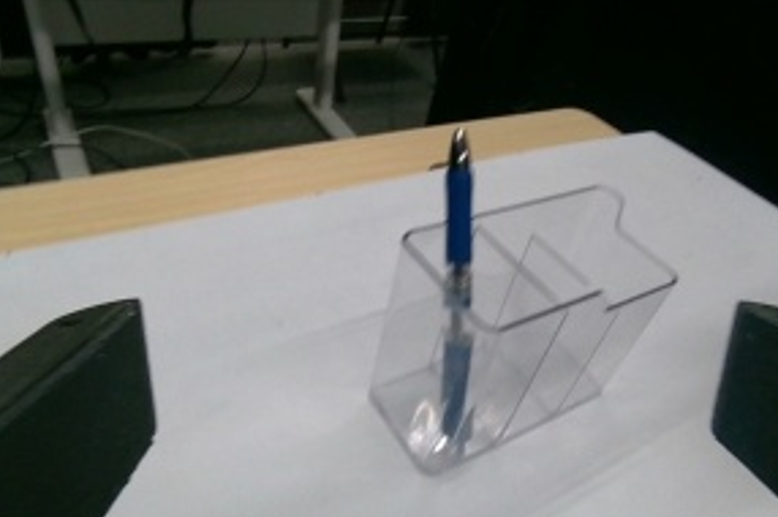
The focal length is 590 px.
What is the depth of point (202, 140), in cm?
163.1
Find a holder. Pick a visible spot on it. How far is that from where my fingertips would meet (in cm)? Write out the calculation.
Where the fingertips would meet: at (447, 326), depth ≈ 11.2 cm
Holder: at (496, 357), depth ≈ 22.8 cm
Forward = object depth − fingertip depth = 22.8 − 11.2 = 11.6 cm
Right of the fingertips ≈ 2.9 cm
Down from the fingertips ≈ 1.4 cm
Straight-line distance = √(forward² + right² + down²) = √(11.6² + 2.9² + 1.4²) = 12.0 cm
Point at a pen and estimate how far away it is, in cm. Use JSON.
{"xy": [455, 382], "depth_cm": 24.1}
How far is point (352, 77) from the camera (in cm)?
203.8
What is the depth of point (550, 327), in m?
0.234
